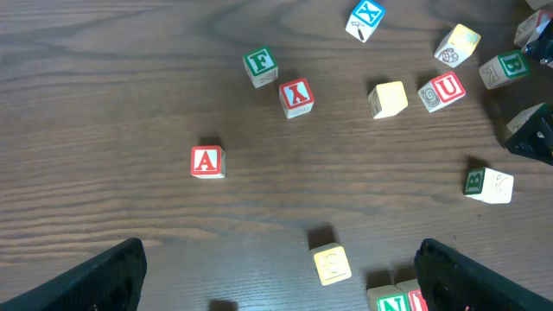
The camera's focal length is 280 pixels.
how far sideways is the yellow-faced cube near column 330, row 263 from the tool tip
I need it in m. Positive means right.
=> 0.051
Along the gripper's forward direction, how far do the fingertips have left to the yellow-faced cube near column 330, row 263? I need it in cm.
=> 12.5
